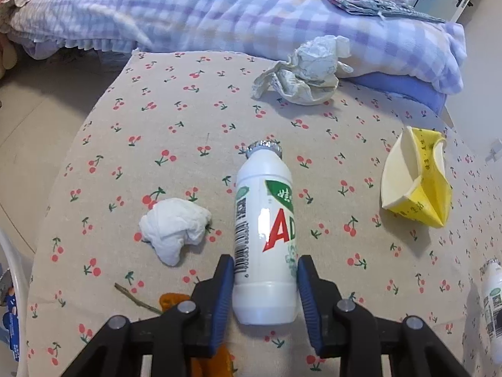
* **the cherry bed sheet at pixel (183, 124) vs the white tissue ball nearer camera:** the white tissue ball
* **the orange peel vs the yellow paper carton nearer camera:** the orange peel
* **the thin twig vs the checked blanket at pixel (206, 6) nearer camera:** the thin twig
* **straight-line distance the cherry bed sheet to the yellow paper carton at pixel (418, 183):** 8.2 inches
* **gripper opening for the bottle:** 1.3 inches
